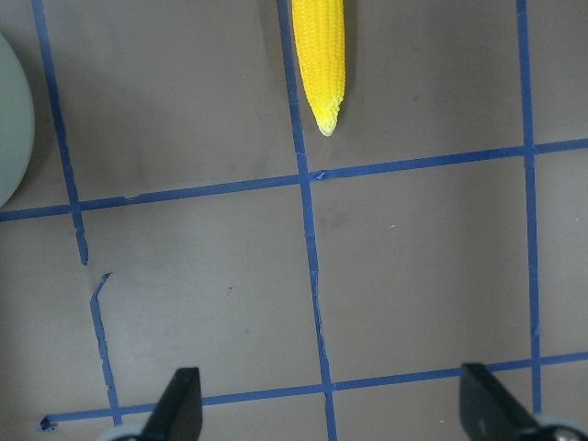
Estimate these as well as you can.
- Report the corn at (317, 18)'s offset above or below the gripper's aim line in the gripper frame. I need it in m. Count up as positive.
= 0.216
- The corn at (317, 18) — how far ahead of the fingertips along the approach axis in m?
= 0.247
